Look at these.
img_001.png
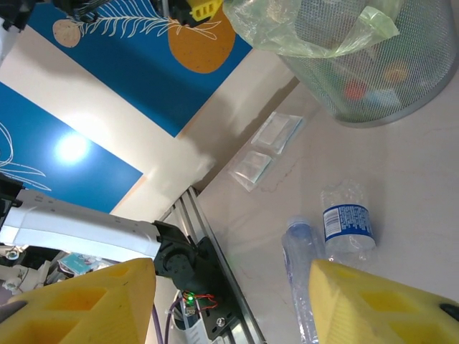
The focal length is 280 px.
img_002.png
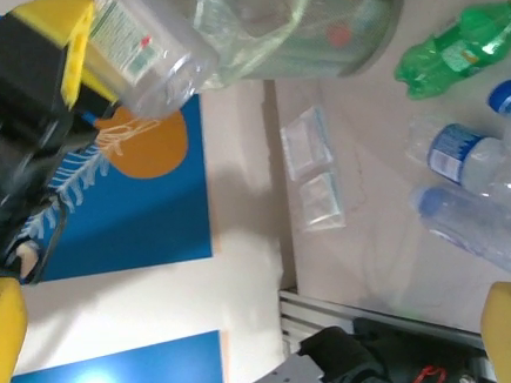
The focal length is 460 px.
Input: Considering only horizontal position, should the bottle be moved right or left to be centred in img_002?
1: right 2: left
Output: 2: left
